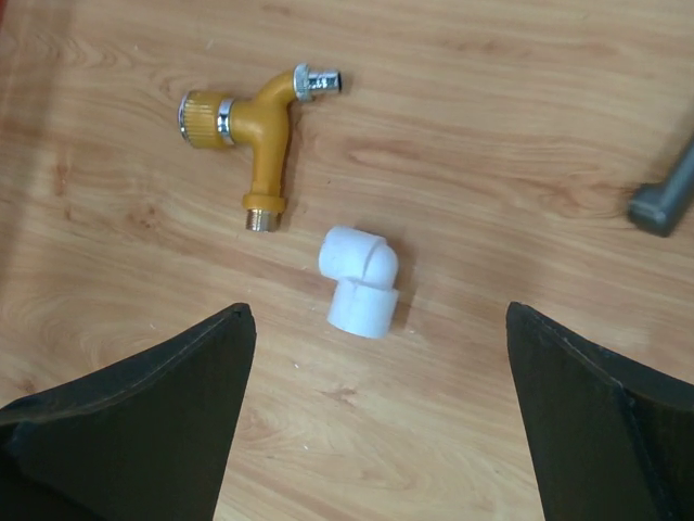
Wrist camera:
Tell me how much more distant the surface at (359, 234) is than the surface at (648, 452). Answer: roughly 21.2 cm
Please estimate how far the surface at (53, 280) lies from the surface at (18, 248). Answer: roughly 4.5 cm
Is the surface at (18, 248) nearer the camera than the surface at (486, 290), or is it the reverse? Answer: the surface at (486, 290)
What's the 3D distance the surface at (648, 452) to the surface at (405, 486)? Answer: roughly 25.1 cm
